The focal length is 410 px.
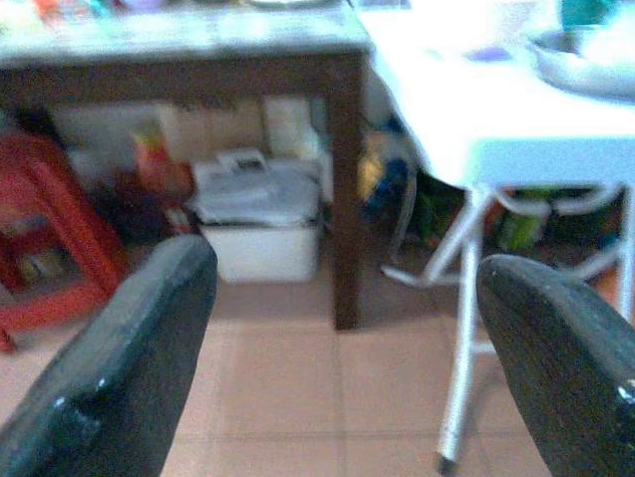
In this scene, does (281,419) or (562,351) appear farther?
(281,419)

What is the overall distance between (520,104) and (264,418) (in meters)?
0.792

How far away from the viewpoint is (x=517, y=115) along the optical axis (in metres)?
0.300

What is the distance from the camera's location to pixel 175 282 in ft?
0.247

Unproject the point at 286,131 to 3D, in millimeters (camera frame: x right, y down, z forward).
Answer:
(-94, -322, 1226)

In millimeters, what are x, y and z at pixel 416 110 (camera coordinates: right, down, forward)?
(89, -115, 367)

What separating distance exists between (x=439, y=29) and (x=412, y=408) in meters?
0.740

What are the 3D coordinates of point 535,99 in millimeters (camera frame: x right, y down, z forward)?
(177, -113, 329)

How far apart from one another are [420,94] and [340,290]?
65.3 cm

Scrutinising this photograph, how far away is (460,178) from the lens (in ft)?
0.969

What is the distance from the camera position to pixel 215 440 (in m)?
0.844

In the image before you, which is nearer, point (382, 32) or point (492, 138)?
point (492, 138)

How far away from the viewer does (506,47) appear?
0.433m

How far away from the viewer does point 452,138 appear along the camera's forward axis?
0.296 meters

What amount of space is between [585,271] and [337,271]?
57.9cm

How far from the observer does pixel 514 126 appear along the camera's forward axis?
0.285m

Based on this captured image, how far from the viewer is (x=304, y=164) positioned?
48.09 inches

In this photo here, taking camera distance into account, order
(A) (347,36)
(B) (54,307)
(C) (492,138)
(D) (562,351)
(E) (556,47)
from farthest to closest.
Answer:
(B) (54,307) → (A) (347,36) → (E) (556,47) → (C) (492,138) → (D) (562,351)

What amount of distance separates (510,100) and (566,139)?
72mm

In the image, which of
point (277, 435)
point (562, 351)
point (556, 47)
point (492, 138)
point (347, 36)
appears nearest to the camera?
point (562, 351)

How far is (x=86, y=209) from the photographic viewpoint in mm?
1024

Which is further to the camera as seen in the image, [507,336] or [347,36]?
[347,36]
